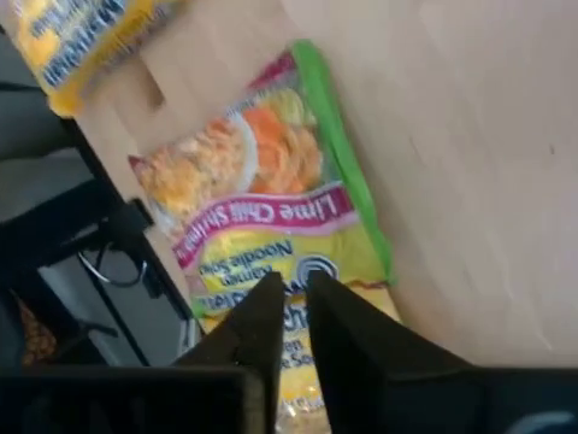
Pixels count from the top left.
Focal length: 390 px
Input: Give me the range from the camera to the spot at pixel (x=247, y=221). Report lengths in cm. Format: JSON
Output: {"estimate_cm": 19.3}
Input: What's the extra depth of the spot at pixel (x=155, y=104) beyond the green-edged Lime Chili Shrimp packet at (x=265, y=206) in cm? Format: JSON
Output: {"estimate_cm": 5.7}
Input: Depth check: is the spot at pixel (x=425, y=259) in front of the spot at pixel (x=285, y=406) from the camera's point of view? Format: JSON
Output: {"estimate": true}
Input: how far apart the yellow packet at (x=84, y=35) and the spot at pixel (x=425, y=259)
Report lengths in cm. Format: JSON
Output: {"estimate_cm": 21.7}
Input: The spot at pixel (x=470, y=285) or the spot at pixel (x=217, y=314), farther from camera? Format: JSON
Output: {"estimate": "spot at pixel (x=217, y=314)"}
Input: What's the distance from my viewpoint to the yellow packet at (x=84, y=35) in cm? Format: JSON
Output: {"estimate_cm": 20.7}
Input: camera to the spot at pixel (x=556, y=139) distance pls
Report lengths in cm. Format: JSON
Output: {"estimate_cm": 15.4}
